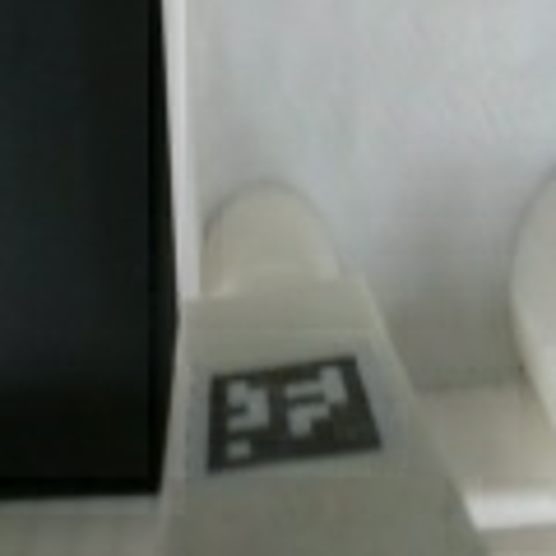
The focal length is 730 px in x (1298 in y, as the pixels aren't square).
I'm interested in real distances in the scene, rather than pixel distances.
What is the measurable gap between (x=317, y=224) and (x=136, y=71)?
0.042m

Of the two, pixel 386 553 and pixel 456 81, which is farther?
pixel 456 81

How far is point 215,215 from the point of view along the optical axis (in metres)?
0.153

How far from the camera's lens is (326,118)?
0.153 metres

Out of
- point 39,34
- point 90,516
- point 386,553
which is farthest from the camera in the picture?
point 90,516

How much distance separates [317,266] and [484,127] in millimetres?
39

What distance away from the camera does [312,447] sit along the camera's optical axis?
9.0 centimetres

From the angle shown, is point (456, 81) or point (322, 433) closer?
point (322, 433)

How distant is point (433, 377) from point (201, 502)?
0.308ft

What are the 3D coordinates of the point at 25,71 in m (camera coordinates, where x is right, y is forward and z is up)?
(-0.052, 0.147, 0.024)

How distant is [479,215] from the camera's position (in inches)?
6.27

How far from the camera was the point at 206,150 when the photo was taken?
5.97 inches

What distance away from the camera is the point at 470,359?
166 mm

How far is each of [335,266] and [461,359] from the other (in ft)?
0.105

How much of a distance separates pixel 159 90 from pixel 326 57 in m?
0.034

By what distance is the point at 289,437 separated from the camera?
0.092 metres

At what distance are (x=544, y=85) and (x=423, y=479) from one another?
88 millimetres

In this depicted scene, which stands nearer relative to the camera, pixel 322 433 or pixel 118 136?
pixel 322 433

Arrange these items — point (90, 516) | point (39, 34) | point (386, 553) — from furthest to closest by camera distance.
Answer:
point (90, 516)
point (39, 34)
point (386, 553)

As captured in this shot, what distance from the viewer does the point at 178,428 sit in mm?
95

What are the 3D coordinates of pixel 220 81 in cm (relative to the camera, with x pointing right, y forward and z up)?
(-1.2, 14.9, 2.3)

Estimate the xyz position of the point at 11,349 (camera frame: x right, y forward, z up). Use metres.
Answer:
(-0.059, 0.159, -0.009)

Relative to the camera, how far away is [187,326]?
117mm
